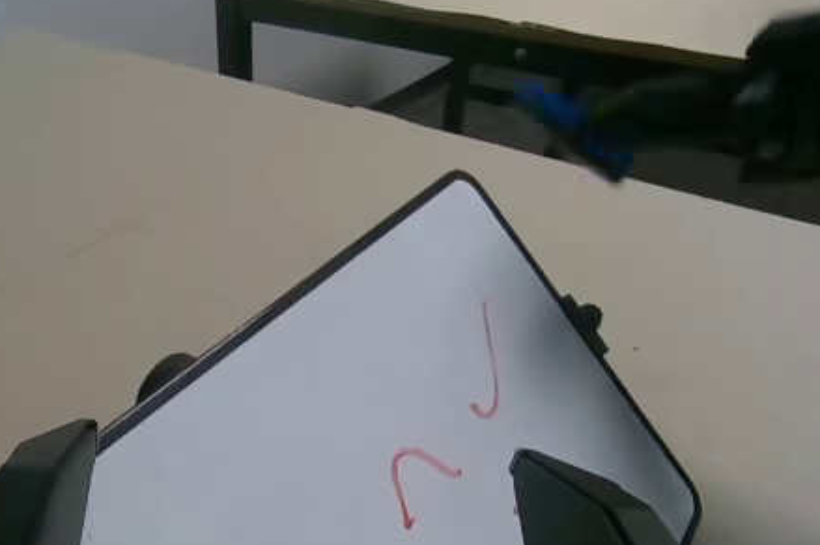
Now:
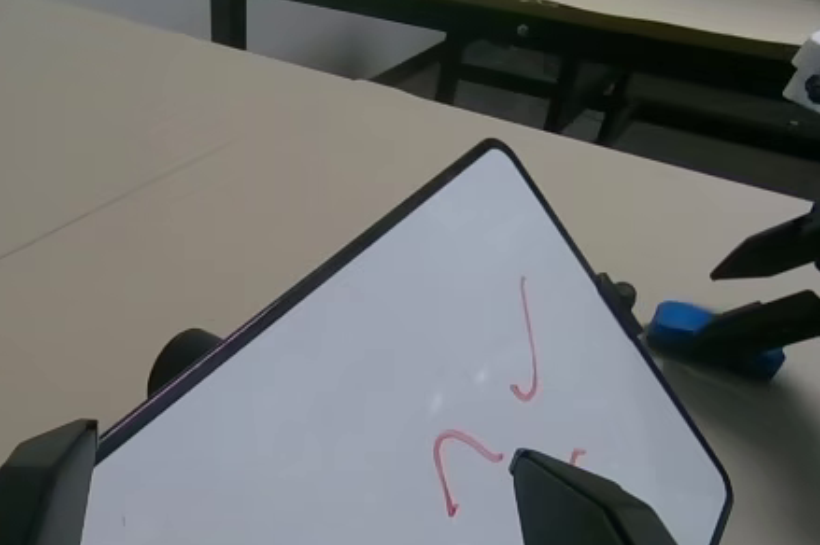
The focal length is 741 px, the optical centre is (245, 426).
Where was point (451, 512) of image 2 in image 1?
[407, 526]
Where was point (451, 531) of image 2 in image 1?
[407, 543]
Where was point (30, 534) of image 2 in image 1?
on the gripper
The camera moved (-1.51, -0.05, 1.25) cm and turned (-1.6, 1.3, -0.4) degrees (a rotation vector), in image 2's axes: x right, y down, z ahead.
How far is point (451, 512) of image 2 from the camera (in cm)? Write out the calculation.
Same point in image 1: (407, 526)
Lens distortion: small
With the camera's turn undone = (407, 526) rotated by (1.6, -1.3, 0.4) degrees = (388, 506)
Shift in x = 388 - 451 = -63 px
Pixels from centre = 388 - 245 = 143 px
Depth = (focal length · move right - pixels from centre · move ahead) / shift = (741 · (-1.51) - 143 · 1.25) / (-63) = (-1118.91 - 178.75) / (-63) = -1297.66 / (-63) = 20.6 cm
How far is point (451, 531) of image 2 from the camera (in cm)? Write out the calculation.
Same point in image 1: (407, 543)
Lens distortion: small
With the camera's turn undone = (407, 543) rotated by (1.6, -1.3, 0.4) degrees = (388, 522)
Shift in x = 388 - 451 = -63 px
Pixels from centre = 388 - 245 = 143 px
Depth = (focal length · move right - pixels from centre · move ahead) / shift = (741 · (-1.51) - 143 · 1.25) / (-63) = (-1118.91 - 178.75) / (-63) = -1297.66 / (-63) = 20.6 cm
